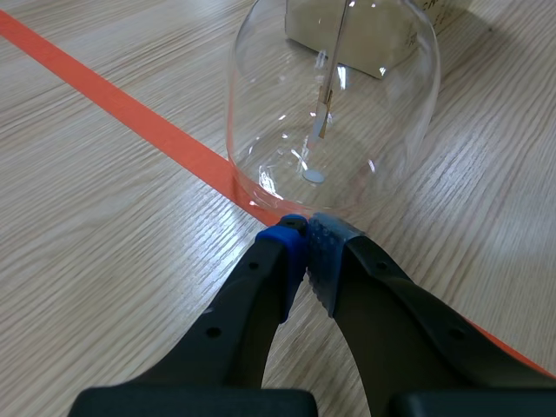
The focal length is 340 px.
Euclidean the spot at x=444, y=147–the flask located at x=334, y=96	8.0 centimeters.
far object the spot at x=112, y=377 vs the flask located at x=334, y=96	The flask located at x=334, y=96.
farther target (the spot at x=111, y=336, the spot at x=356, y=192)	The spot at x=356, y=192.
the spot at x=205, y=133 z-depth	21.1 centimeters.
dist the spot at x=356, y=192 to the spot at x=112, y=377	14.4 centimeters.
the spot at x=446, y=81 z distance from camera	26.1 centimeters.
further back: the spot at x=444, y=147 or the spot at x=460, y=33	The spot at x=460, y=33.
